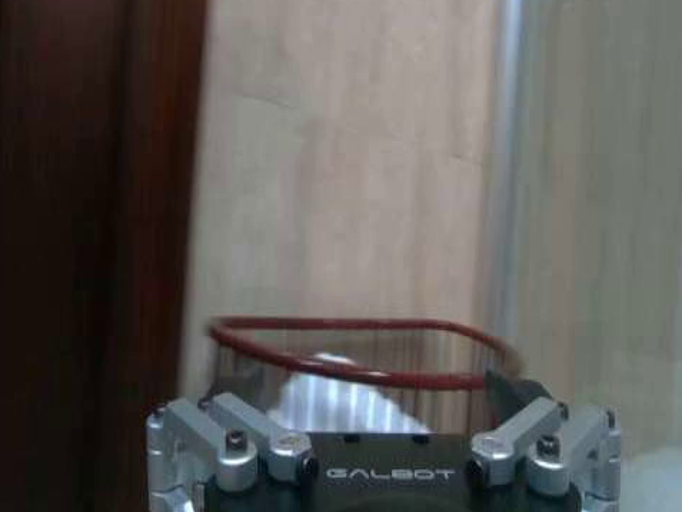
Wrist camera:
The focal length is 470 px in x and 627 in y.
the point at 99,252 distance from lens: 0.512 metres.
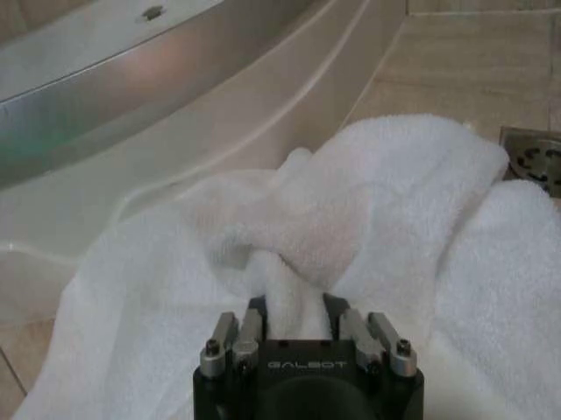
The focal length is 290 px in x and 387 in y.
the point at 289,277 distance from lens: 0.198 metres.
